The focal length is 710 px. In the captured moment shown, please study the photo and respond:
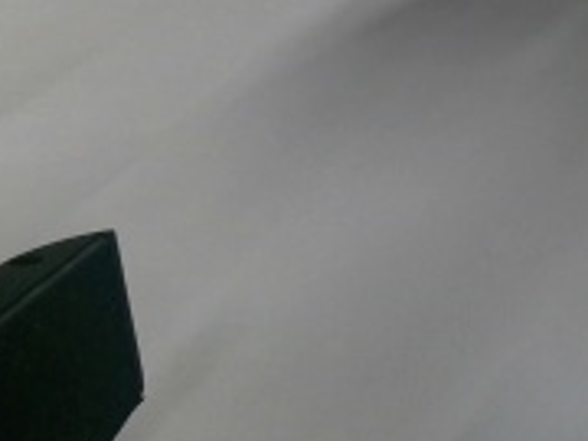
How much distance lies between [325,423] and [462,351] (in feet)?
0.120

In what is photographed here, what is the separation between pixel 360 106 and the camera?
9.47 inches

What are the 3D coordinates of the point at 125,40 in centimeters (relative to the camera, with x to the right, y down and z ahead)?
(-6.4, -7.1, 30.6)

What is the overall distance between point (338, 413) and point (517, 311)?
5.0cm

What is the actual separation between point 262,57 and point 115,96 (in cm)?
5.5

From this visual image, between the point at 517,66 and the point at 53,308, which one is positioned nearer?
the point at 53,308

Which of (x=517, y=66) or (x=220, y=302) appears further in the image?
(x=517, y=66)

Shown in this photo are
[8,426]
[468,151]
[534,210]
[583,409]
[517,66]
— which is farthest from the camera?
[517,66]

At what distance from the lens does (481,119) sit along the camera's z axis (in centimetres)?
22.2

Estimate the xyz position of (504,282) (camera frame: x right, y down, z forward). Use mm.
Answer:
(54, 16, 176)

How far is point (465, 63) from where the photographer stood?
0.800ft

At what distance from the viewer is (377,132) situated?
23.0cm

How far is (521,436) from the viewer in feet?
0.481

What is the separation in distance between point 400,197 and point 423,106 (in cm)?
4.2

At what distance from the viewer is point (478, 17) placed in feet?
0.854

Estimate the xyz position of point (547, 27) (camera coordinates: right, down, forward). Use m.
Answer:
(0.090, -0.069, 0.246)

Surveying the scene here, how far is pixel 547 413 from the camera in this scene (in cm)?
14.8

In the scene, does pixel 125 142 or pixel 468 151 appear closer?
pixel 468 151

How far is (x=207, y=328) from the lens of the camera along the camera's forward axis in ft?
0.631

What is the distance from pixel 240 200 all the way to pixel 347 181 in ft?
0.109

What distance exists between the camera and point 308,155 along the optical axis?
23.0cm

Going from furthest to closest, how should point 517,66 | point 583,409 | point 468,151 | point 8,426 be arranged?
1. point 517,66
2. point 468,151
3. point 583,409
4. point 8,426

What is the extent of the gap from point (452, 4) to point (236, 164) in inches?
4.19
